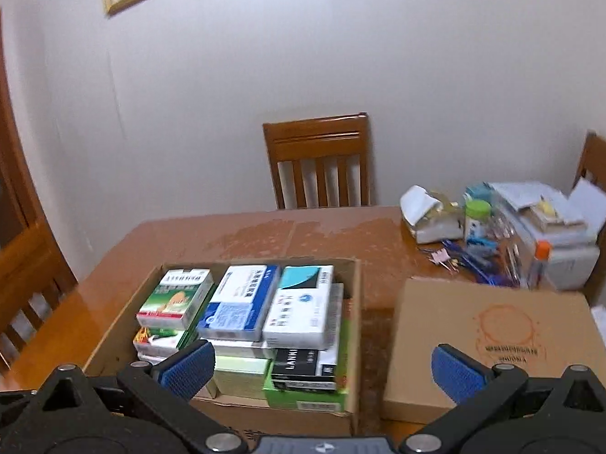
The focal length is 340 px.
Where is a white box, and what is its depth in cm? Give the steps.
Location: (299, 310)
Edges: (272, 304), (327, 308)
Apparent size = √((327 - 272)² + (308 - 304)²) = 55 px
Actual size ≈ 6.2 cm
Distance = focal length · actual size / apparent size = 340 · 6.2 / 55 = 38.3 cm
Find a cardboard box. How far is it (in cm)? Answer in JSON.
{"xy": [544, 332], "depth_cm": 36.6}
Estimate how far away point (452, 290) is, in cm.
46.0
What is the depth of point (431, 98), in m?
1.107
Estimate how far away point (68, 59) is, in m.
1.093
